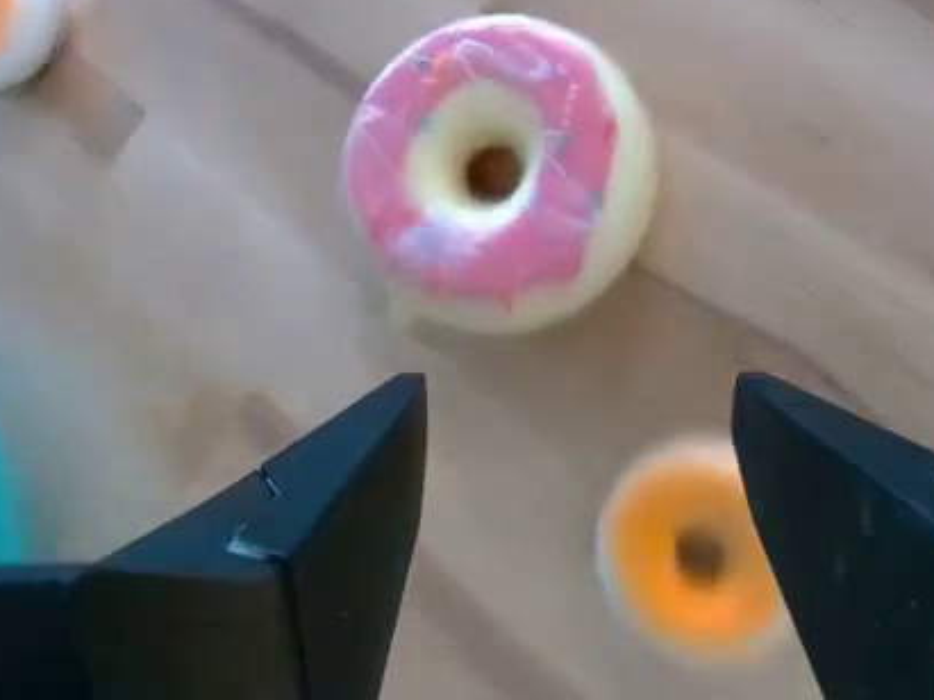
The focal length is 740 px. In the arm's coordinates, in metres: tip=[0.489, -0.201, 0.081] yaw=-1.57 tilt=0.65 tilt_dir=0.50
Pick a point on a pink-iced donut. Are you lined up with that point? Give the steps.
Pink-iced donut: at (494, 169)
Spot straight below the gripper: (681, 422)
Error right in the image ≈ -0.044 m
Error up in the image ≈ 0.066 m
Image right, in the arm's axes = (cos(yaw), sin(yaw)) = (cos(-1.57), sin(-1.57)) = (0.001, -1.000)
Image up, in the arm's axes = (-sin(yaw), cos(yaw)) = (1.000, 0.001)
Move = error right × image right + error up × image up = -0.044 × (0.001, -1.000) + 0.066 × (1.000, 0.001) = (0.066, 0.044) m
Goal = tip + move = (0.489, -0.201) + (0.066, 0.044) = (0.555, -0.157) m
Distance to move = √(0.066² + 0.044²) = 0.079 m
Lined up (within 0.02 m)? 0.079 ≥ 0.02, so no
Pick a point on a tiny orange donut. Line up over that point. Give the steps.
Tiny orange donut: at (696, 551)
Spot straight below the gripper: (681, 422)
Error right in the image ≈ 0.004 m
Error up in the image ≈ -0.029 m
Image right, in the arm's axes = (cos(yaw), sin(yaw)) = (cos(-1.57), sin(-1.57)) = (0.001, -1.000)
Image up, in the arm's axes = (-sin(yaw), cos(yaw)) = (1.000, 0.001)
Move = error right × image right + error up × image up = 0.004 × (0.001, -1.000) + (-0.029) × (1.000, 0.001) = (-0.029, -0.004) m
Goal = tip + move = (0.489, -0.201) + (-0.029, -0.004) = (0.460, -0.205) m
Distance to move = √((-0.029)² + (-0.004)²) = 0.029 m
Lined up before moving (within 0.02 m)? 0.029 ≥ 0.02, so no
